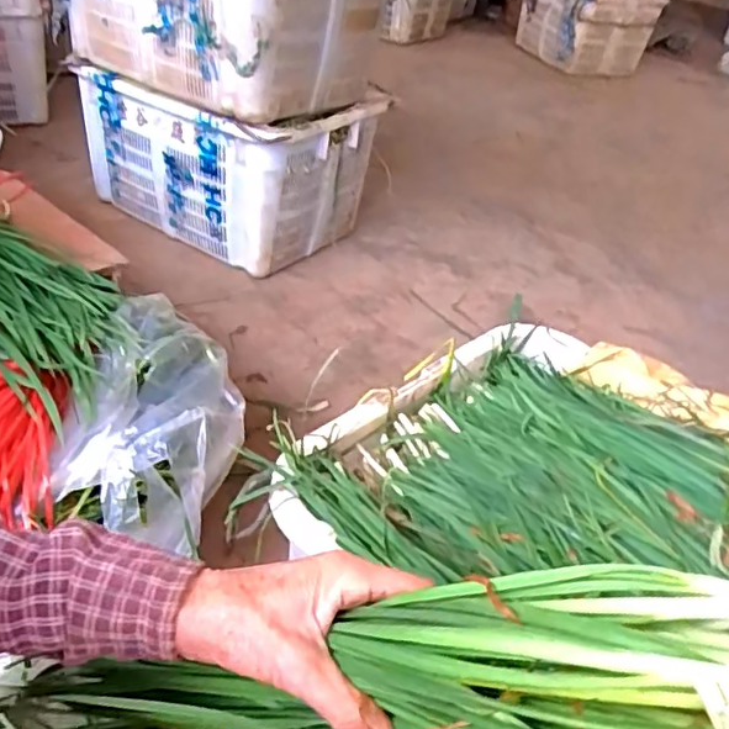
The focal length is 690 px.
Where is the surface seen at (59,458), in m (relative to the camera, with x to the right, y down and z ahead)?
(-0.354, 0.109, 0.763)

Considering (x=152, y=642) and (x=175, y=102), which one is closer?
(x=152, y=642)

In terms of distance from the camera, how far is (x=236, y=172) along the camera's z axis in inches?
55.90

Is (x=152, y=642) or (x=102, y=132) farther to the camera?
(x=102, y=132)

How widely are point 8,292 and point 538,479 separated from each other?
697 mm

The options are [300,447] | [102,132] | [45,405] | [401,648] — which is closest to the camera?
[401,648]

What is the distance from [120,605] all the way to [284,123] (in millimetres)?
1196

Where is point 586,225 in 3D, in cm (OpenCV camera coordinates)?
(65.8, -41.9, 214.5)

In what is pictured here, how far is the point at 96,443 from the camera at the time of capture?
782 mm

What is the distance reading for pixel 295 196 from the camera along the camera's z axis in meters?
1.485

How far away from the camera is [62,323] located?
2.810 ft

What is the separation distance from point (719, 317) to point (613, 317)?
12.58 inches

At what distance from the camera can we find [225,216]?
1516 mm

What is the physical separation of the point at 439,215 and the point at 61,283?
133.7 centimetres

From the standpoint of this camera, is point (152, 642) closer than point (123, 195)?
Yes

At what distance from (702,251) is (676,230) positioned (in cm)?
11.3

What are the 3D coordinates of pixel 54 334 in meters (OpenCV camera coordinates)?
(-0.399, -0.038, 0.845)

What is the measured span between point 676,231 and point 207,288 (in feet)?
4.782

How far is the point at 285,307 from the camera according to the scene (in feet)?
4.975

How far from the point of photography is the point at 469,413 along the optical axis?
0.795 meters

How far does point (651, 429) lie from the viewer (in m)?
0.795

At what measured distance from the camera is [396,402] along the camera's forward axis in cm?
74.5

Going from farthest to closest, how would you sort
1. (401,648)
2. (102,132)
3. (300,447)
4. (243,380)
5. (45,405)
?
1. (102,132)
2. (243,380)
3. (45,405)
4. (300,447)
5. (401,648)
